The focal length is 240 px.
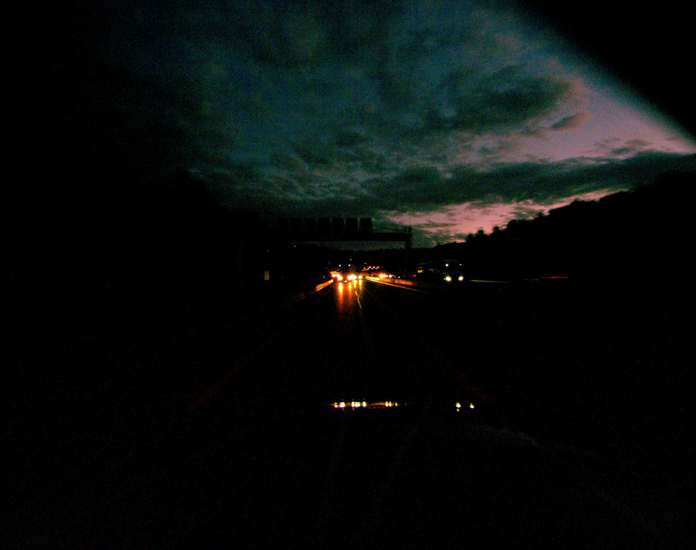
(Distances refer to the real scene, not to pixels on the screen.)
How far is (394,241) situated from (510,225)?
46.3m

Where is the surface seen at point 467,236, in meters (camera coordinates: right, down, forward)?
(36.76, -12.82, 76.34)

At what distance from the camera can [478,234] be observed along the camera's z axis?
69567 mm

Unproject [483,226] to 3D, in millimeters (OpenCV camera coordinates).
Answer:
(37862, -14335, 68898)

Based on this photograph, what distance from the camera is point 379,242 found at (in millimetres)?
30960

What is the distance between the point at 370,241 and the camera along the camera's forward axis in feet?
103

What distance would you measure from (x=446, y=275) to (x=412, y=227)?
12724 mm

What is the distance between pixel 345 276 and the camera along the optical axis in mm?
48285

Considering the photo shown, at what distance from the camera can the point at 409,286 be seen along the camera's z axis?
2190cm

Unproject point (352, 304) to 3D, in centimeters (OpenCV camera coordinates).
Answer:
(15, 143, 1308)

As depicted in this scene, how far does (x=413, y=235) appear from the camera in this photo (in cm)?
3073

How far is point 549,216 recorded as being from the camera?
161 ft

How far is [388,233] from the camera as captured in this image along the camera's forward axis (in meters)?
30.7

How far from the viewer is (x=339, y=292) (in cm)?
2119
